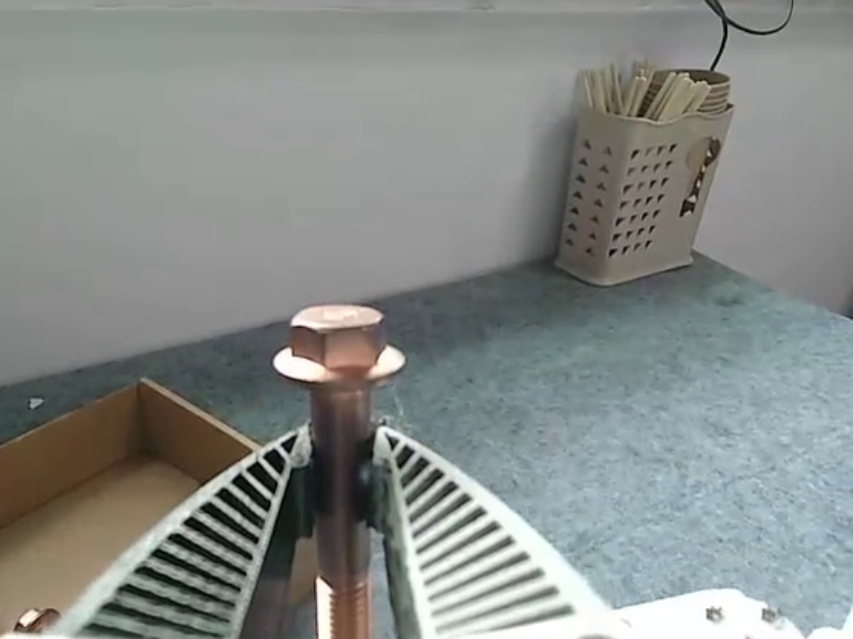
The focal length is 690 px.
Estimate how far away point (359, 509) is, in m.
0.126
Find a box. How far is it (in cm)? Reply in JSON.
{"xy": [11, 530], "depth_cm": 36.5}
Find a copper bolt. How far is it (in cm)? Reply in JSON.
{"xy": [337, 357], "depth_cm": 11.2}
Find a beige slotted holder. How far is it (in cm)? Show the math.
Pixel: (640, 181)
Endpoints: (630, 279), (654, 121)
Size in pixels = sqrt((654 - 630)**2 + (279 - 121)**2) = 160 px
Actual size ~ 15.5 cm
Distance from the camera = focal length * actual size / size in pixels = 690 * 15.5 / 160 = 66.8 cm
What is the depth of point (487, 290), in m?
0.651
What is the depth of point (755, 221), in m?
0.859
